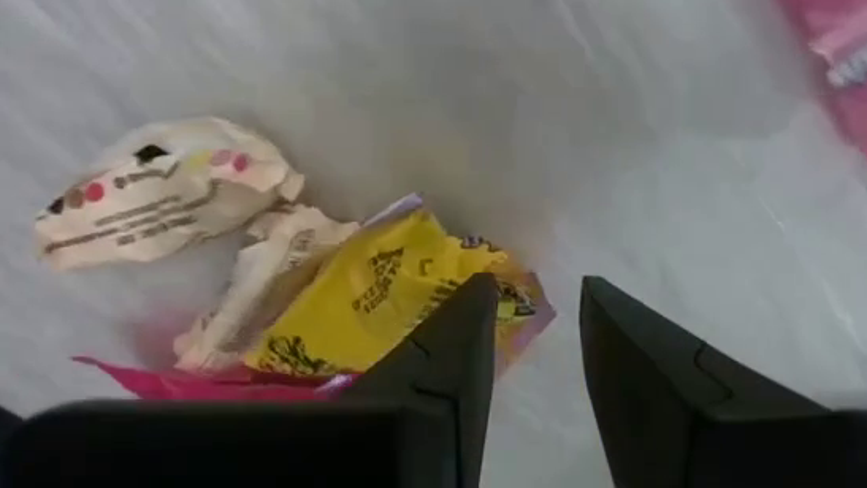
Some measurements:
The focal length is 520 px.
Right now, the yellow packet at pixel [373, 298] is 41 millimetres from the gripper tips.
In the pointing direction, the distance still to close between the jaws and the pink packet at pixel [850, 13] is 8 millimetres.
Seen from the wrist camera, the pink packet at pixel [850, 13] is offset from the fingertips by 57 millimetres to the right.
